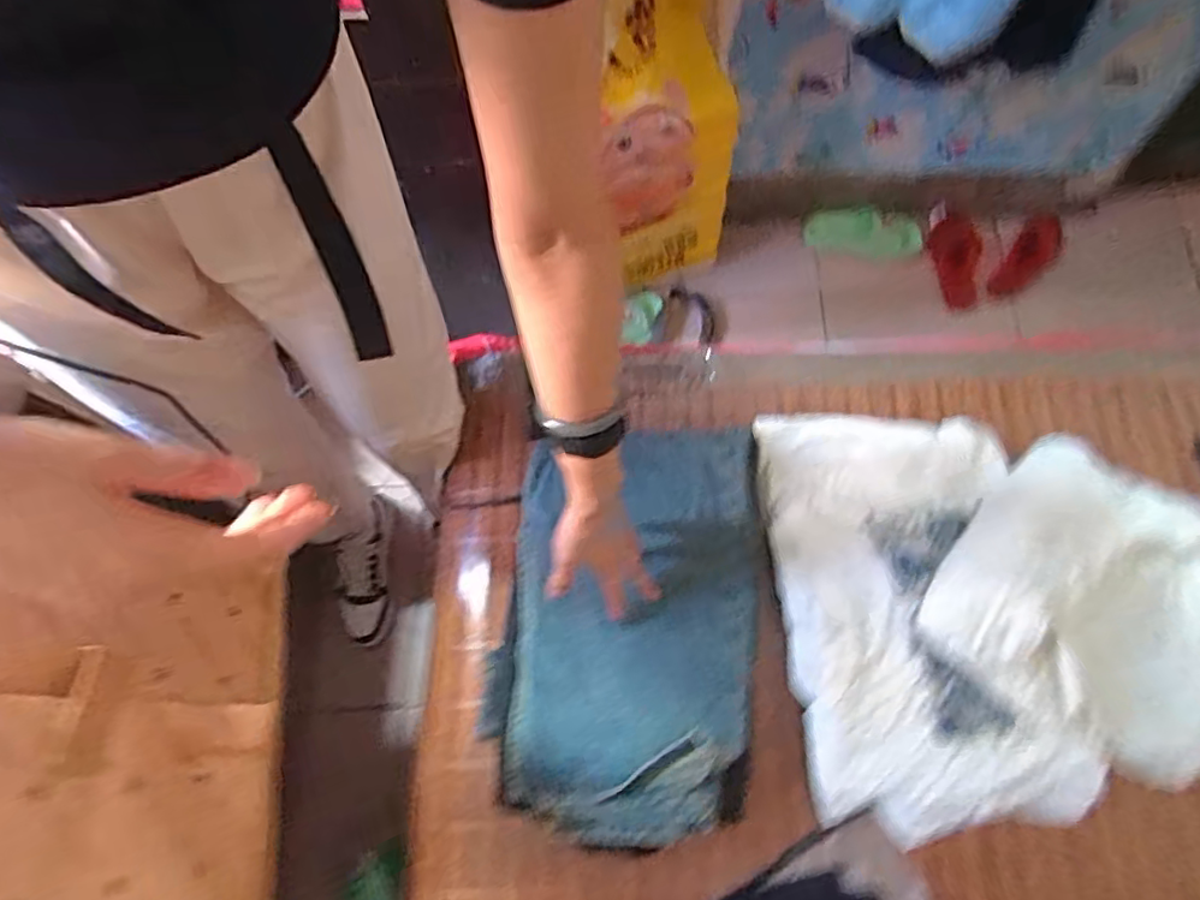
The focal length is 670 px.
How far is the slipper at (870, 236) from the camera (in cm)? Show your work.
Opposite edges: (801, 226), (924, 240)
Actual size across the view ≈ 25.8 cm
Apparent size = √((924 − 801)² + (240 − 226)²) = 124 px
Distance from the camera = focal length × actual size / apparent size = 670 × 25.8 / 124 = 139.4 cm
